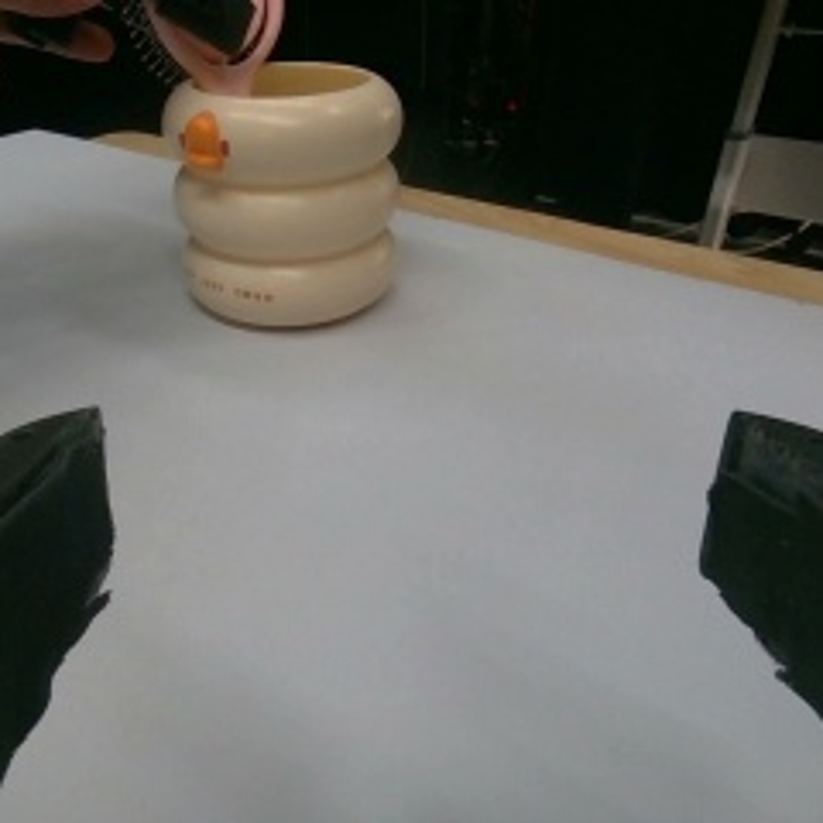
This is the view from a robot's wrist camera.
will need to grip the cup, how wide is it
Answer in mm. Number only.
94

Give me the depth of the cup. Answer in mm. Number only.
296

